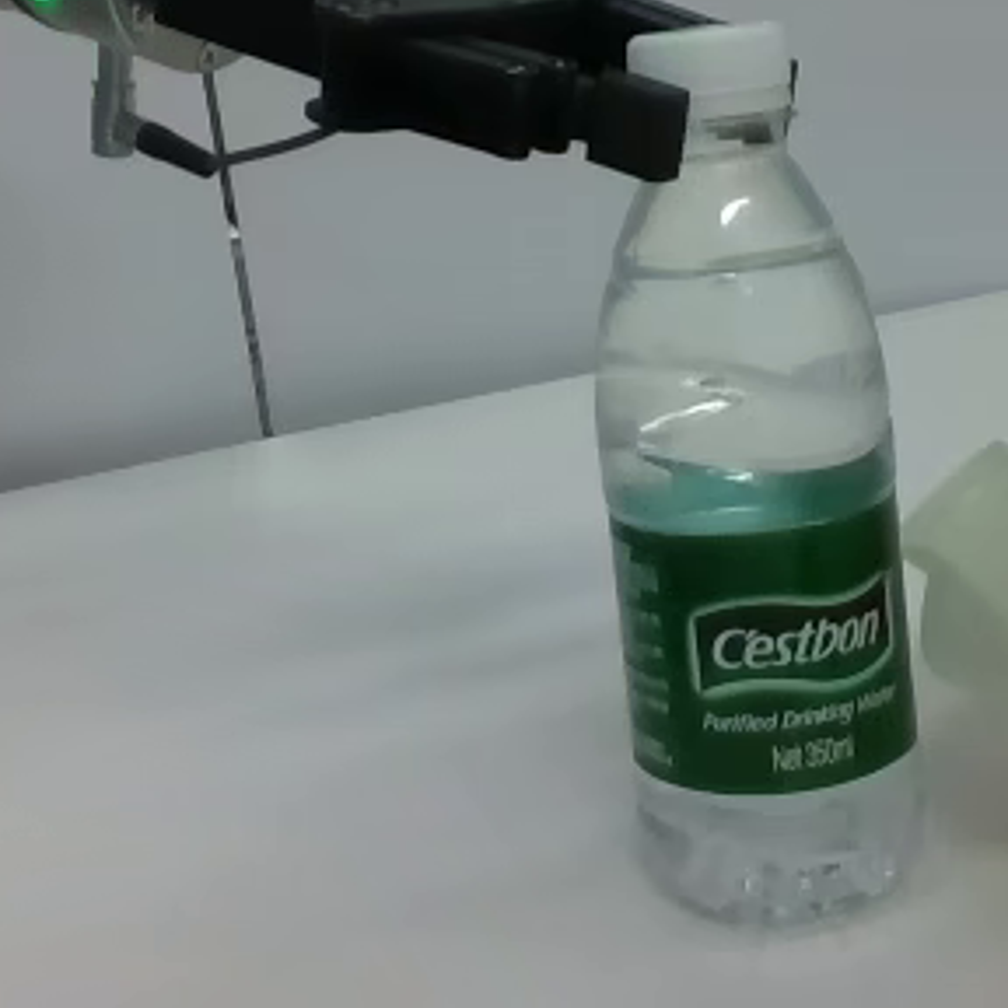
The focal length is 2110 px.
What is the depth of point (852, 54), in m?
0.918
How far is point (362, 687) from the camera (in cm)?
58.1
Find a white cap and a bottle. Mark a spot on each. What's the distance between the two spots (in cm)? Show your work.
White cap: at (733, 68), depth: about 40.2 cm
Bottle: at (743, 369), depth: about 40.7 cm
Offset across the image: about 5.8 cm
Depth offset = 40.7 - 40.2 = 0.5 cm
Straight-line distance = sqrt(offset across the image^2 + depth offset^2) = sqrt(5.8^2 + 0.5^2) = 5.8 cm
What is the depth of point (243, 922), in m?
0.457
